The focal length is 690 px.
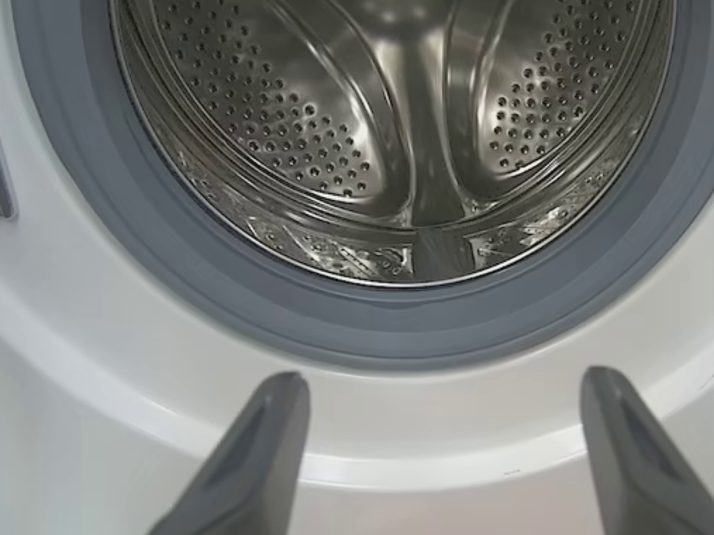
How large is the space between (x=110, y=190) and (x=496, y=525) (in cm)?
30.9

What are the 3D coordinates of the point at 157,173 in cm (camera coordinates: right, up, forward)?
(-10.4, 4.9, 38.0)

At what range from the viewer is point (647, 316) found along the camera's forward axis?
1.242ft

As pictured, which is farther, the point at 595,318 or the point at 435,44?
the point at 435,44

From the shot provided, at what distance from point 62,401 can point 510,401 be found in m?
0.256

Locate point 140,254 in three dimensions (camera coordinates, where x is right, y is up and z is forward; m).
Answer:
(-0.111, 0.007, 0.375)

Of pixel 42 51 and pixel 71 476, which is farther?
pixel 71 476

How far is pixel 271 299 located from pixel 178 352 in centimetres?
6.2

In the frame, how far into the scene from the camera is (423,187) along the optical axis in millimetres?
725

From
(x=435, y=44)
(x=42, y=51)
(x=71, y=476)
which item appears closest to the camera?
(x=42, y=51)

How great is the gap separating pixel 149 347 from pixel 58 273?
6.2 centimetres

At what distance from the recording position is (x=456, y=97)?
672mm

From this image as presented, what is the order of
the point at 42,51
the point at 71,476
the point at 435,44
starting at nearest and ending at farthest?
1. the point at 42,51
2. the point at 71,476
3. the point at 435,44

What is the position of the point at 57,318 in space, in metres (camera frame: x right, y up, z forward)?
(-0.161, -0.028, 0.396)

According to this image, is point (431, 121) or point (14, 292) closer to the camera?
point (14, 292)

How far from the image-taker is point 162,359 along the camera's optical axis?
1.342 ft

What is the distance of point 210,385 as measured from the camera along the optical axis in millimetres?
416

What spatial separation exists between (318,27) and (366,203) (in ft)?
0.591

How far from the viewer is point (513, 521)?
442 mm

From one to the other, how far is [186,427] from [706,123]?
13.20 inches

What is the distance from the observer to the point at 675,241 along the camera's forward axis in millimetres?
353

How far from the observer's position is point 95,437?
0.417 meters

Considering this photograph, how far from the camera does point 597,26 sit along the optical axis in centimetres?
62.0
